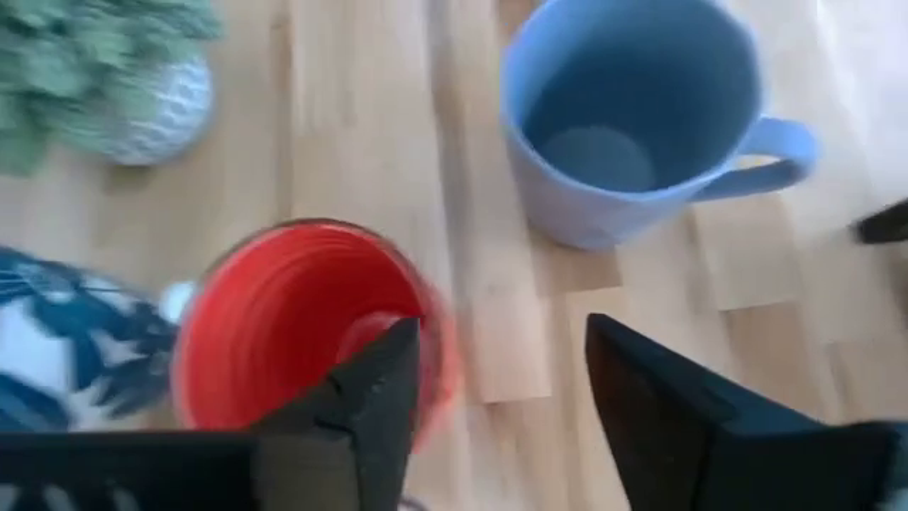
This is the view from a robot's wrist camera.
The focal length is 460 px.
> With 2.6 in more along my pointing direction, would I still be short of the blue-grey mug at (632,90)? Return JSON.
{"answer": true}
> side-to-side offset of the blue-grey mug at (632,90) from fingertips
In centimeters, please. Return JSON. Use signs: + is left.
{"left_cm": -6.7}
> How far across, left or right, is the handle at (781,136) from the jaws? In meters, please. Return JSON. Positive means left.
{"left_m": -0.101}
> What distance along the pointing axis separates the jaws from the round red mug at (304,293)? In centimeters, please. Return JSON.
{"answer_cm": 7.3}
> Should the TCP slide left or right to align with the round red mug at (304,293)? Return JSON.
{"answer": "left"}
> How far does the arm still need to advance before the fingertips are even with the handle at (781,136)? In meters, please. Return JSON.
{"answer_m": 0.070}
